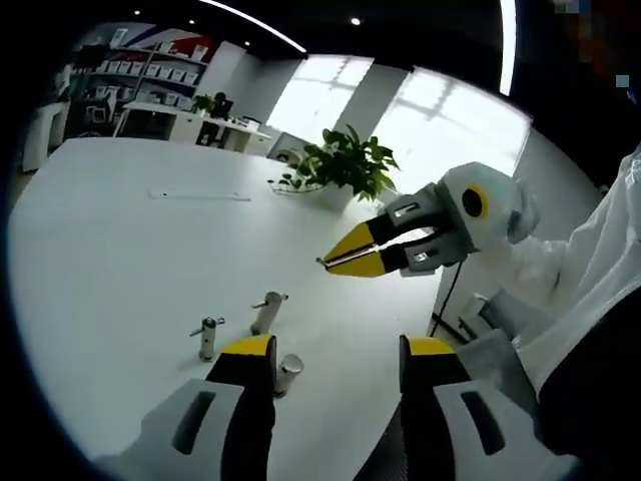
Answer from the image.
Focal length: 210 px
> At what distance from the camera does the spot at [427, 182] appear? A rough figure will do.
224 cm
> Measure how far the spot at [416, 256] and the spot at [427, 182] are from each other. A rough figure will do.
241 cm
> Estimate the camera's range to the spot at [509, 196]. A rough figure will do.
12 cm
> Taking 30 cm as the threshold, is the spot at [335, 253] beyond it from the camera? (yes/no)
No
